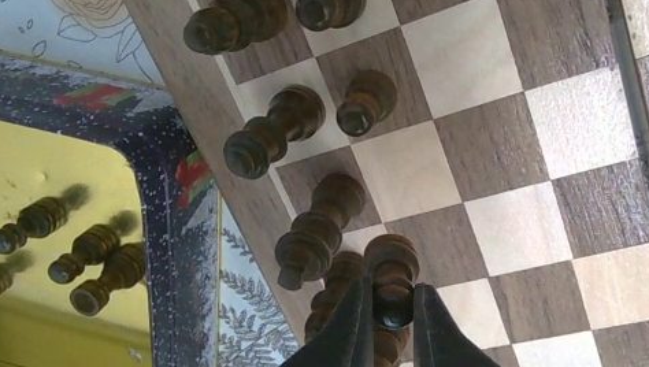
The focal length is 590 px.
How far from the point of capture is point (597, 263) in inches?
7.42

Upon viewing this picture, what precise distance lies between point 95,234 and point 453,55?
0.18m

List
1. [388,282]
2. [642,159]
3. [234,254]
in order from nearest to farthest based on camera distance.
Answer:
[388,282]
[642,159]
[234,254]

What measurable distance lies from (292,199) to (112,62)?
0.09 meters

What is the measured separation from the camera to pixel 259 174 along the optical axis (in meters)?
0.16

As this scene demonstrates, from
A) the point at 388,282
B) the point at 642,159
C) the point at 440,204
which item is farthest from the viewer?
the point at 440,204

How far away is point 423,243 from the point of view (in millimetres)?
206

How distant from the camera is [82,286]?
0.25 metres

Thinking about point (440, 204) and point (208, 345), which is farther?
point (208, 345)

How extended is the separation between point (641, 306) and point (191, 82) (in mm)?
173

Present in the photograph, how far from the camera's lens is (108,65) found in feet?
0.80

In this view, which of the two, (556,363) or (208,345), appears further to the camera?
(208,345)

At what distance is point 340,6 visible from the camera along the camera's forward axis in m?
0.16

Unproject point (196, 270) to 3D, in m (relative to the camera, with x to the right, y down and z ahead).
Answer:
(-0.050, 0.035, 0.244)

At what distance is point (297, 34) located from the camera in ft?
0.62

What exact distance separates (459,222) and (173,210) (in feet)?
0.32

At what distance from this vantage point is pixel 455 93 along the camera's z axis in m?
0.18

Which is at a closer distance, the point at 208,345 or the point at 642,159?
the point at 642,159

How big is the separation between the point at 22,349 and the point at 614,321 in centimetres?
29.3

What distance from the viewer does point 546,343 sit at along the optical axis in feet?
0.68

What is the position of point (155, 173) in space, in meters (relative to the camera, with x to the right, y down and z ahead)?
(-0.053, -0.003, 0.198)

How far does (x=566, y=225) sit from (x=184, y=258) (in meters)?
0.14

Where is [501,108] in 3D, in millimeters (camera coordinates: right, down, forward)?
(55, -23, 179)
